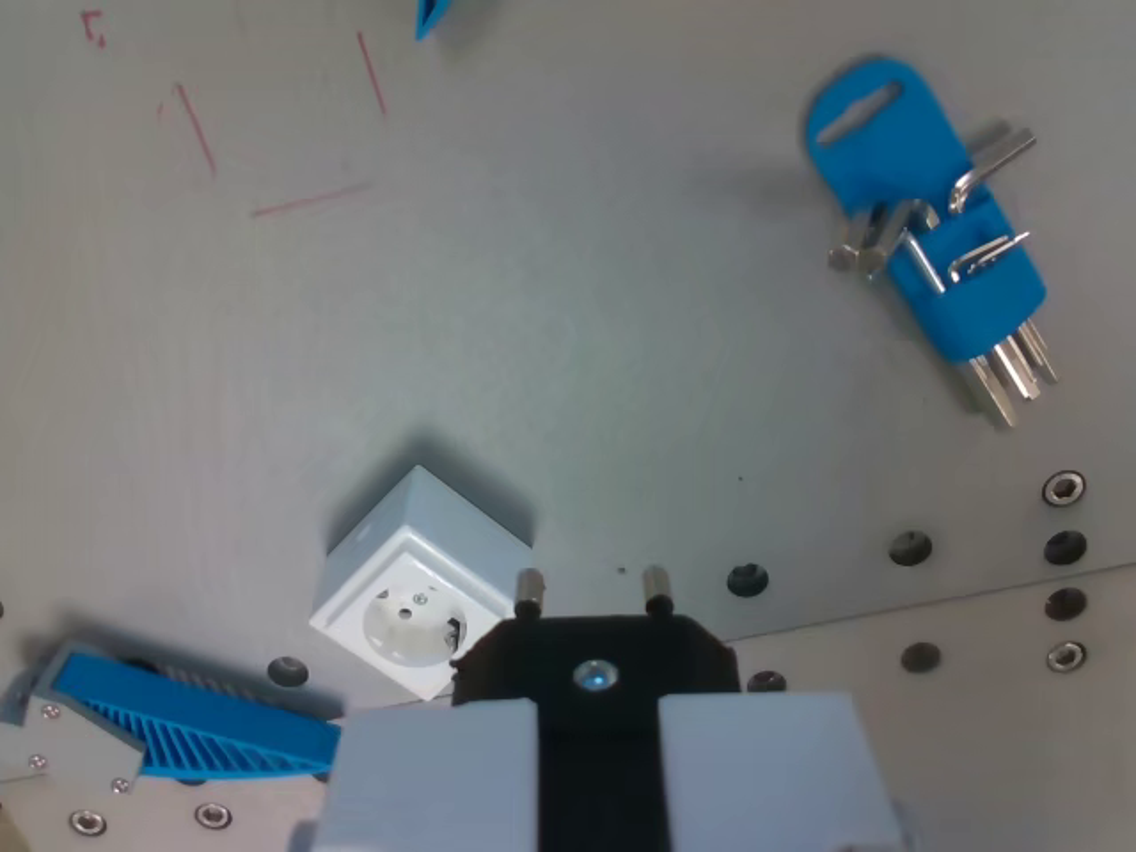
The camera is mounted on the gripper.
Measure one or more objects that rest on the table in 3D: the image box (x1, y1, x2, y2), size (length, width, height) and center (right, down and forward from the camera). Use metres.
1. blue hex key set: [806, 59, 1056, 426], [0.138, 0.072, 0.045], [0.141, -0.064, 0.381] m
2. blue plastic piece: [806, 59, 1045, 362], [0.108, 0.044, 0.023], [0.126, -0.076, 0.387] m
3. white power socket: [309, 467, 532, 699], [0.064, 0.062, 0.052], [-0.059, 0.060, 0.436] m

